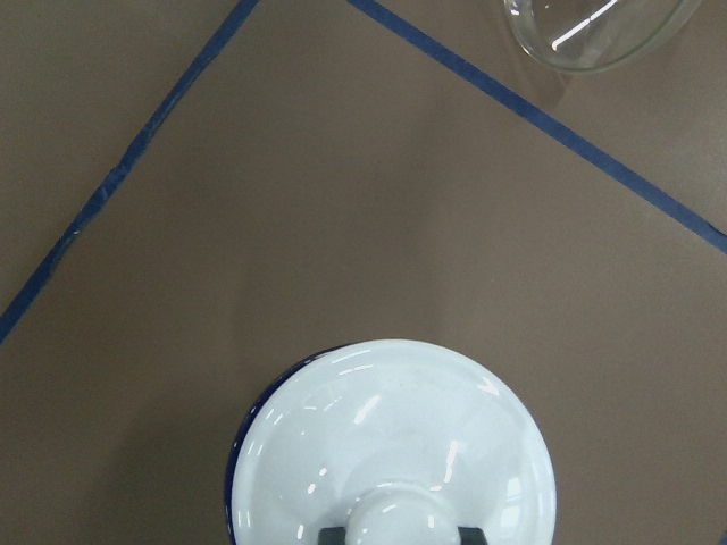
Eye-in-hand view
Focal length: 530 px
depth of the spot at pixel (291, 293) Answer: 30.0 cm
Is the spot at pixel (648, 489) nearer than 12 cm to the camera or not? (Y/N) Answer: N
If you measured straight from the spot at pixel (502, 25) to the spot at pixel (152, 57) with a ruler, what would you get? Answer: 20.9 cm
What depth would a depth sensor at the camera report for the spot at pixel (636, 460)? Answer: 29.2 cm
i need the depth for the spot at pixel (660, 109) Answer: 30.7 cm
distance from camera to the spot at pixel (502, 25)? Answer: 31.2 cm
